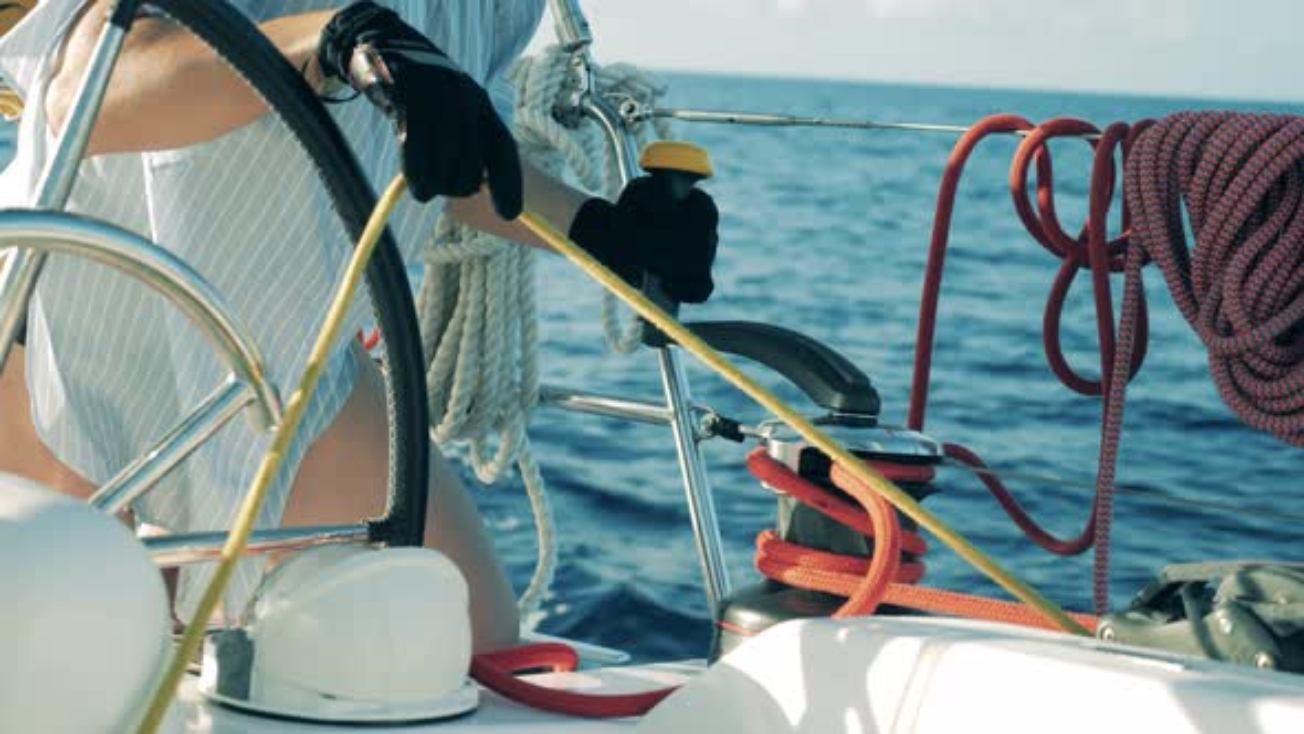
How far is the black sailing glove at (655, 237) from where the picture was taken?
341.7 cm
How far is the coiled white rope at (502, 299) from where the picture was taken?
399.4 cm
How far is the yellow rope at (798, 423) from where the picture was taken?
287.0 cm
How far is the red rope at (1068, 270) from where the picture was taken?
360.5 cm
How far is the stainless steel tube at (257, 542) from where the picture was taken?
294.3 cm
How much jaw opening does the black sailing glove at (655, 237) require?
11.6 cm
